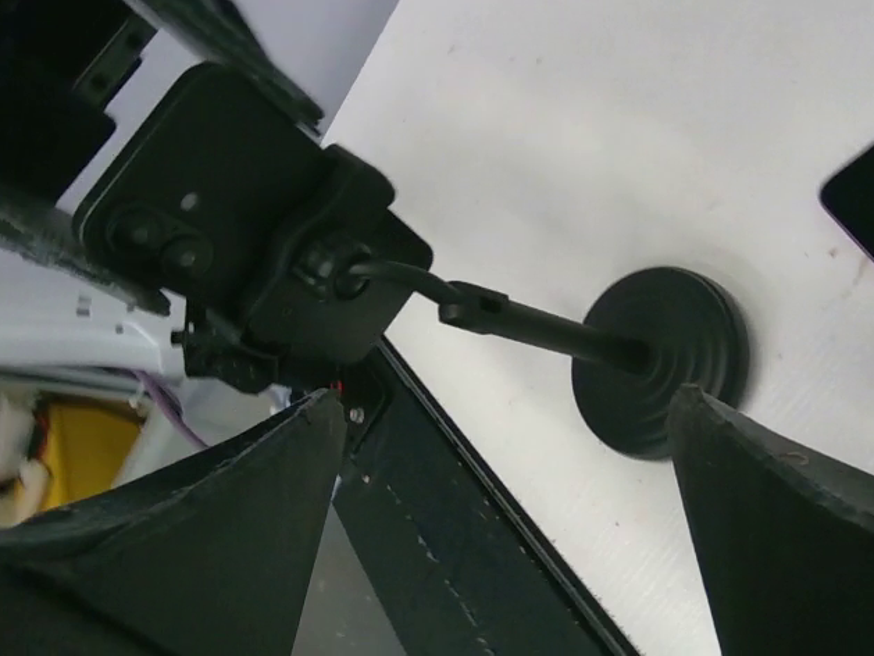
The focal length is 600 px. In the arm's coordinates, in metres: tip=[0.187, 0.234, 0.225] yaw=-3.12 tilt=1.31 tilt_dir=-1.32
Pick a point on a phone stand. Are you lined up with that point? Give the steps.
Phone stand: at (328, 282)
Where the gripper would land if it went straight down: (789, 470)
Gap right in the picture ~ -0.085 m
Gap up in the picture ~ 0.055 m
Picture right, in the arm's axes = (cos(yaw), sin(yaw)) = (cos(-3.12), sin(-3.12)) = (-1.000, -0.022)
Picture up, in the arm's axes = (-sin(yaw), cos(yaw)) = (0.022, -1.000)
Move = gap right * picture right + gap up * picture up = -0.085 * (-1.000, -0.022) + 0.055 * (0.022, -1.000) = (0.086, -0.053) m
Target = tip + move = (0.187, 0.234) + (0.086, -0.053) = (0.273, 0.181) m
Distance to move = sqrt(0.086**2 + (-0.053)**2) = 0.101 m
Lined up (within 0.02 m)? 0.101 >= 0.02, so no
